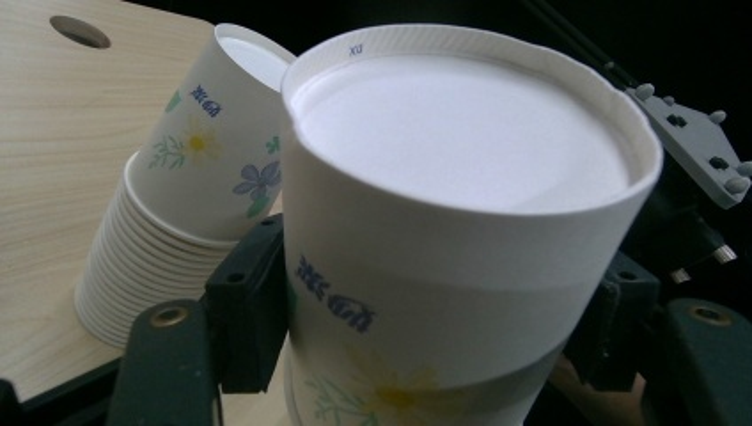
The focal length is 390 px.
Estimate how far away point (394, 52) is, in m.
0.080
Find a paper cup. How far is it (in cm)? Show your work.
Pixel: (470, 155)
Opposite edges: (286, 225), (628, 225)
Size in pixels = 628 − 286 = 342 px
True size ≈ 5.2 cm
Distance from the camera = focal length × true size / size in pixels = 390 × 5.2 / 342 = 5.9 cm
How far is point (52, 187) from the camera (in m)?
0.259
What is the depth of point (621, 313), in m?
0.069
